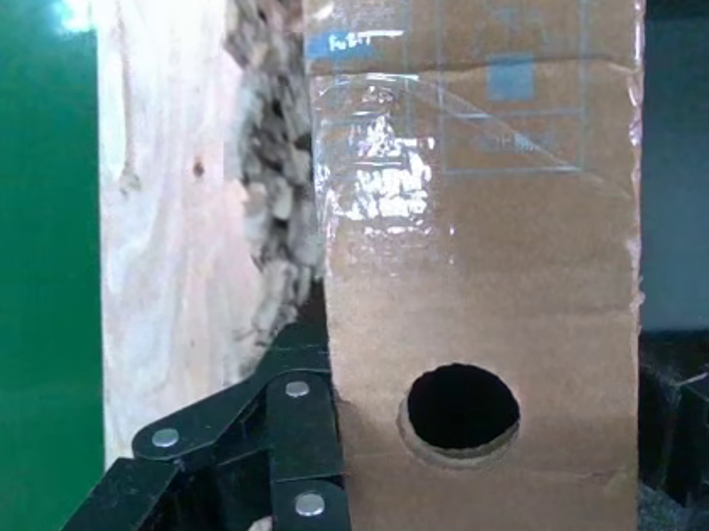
<question>How far is it from the spot at [70, 383] over to the spot at [87, 470]? Use centimeters.</question>
<answer>Roughly 5.6cm in a straight line.</answer>
<question>When you look at this photo, can you tell me which of the two, the spot at [388, 355] or the spot at [70, 383], is positioned farther away from the camera that took it?</question>
<answer>The more distant is the spot at [70, 383].</answer>
<question>camera distance: the spot at [351, 317] less than the spot at [698, 193]? (Y/N)</question>
<answer>Y</answer>
<question>Tell me the distance between the camera and the spot at [87, 470]. Use centimeters.</question>
<answer>Estimated at 45.9cm.</answer>
<question>Distance from the spot at [388, 355] to the spot at [698, 193]? Use centimeters.</question>
<answer>roughly 34.4cm</answer>
